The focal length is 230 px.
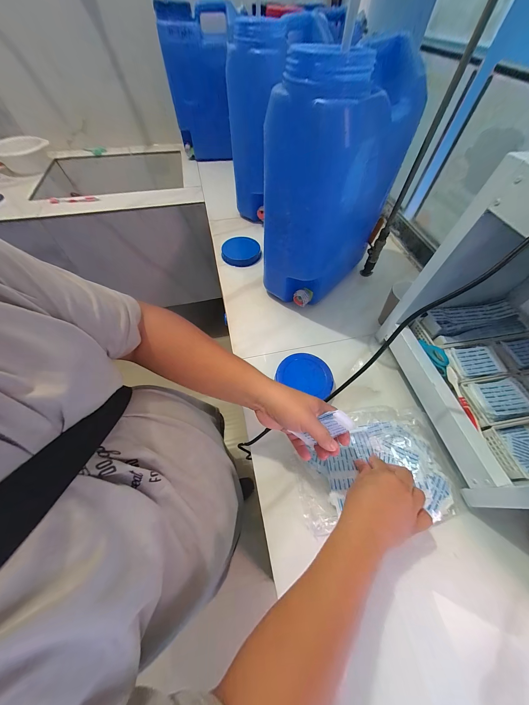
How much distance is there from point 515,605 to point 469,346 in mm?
391

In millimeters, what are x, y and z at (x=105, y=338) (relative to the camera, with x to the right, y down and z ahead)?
(-180, -16, 263)

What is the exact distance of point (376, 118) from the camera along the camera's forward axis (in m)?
0.331

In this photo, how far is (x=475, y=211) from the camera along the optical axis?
0.309 metres

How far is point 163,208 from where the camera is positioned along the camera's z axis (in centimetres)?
90.5

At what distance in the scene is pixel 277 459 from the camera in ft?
1.401

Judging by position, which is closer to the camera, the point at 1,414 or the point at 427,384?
the point at 1,414

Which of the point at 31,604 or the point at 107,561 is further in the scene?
the point at 107,561

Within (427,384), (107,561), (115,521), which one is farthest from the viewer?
(427,384)

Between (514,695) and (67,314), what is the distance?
2.204 ft

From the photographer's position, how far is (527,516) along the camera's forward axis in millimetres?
370

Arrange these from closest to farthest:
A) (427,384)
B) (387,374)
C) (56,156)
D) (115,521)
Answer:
(115,521), (427,384), (387,374), (56,156)

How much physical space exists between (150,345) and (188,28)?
1288mm

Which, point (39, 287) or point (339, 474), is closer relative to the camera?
point (39, 287)

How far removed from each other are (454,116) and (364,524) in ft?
2.917

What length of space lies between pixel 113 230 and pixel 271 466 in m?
1.040

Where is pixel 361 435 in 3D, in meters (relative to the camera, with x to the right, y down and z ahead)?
(0.182, 0.155, 0.437)

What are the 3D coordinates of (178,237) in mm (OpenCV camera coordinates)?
(-365, -488, 990)

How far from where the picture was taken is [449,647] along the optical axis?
1.029 ft

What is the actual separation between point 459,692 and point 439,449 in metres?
0.295

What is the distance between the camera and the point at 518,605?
331 millimetres

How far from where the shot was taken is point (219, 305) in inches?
52.25

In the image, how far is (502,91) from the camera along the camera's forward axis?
459 millimetres
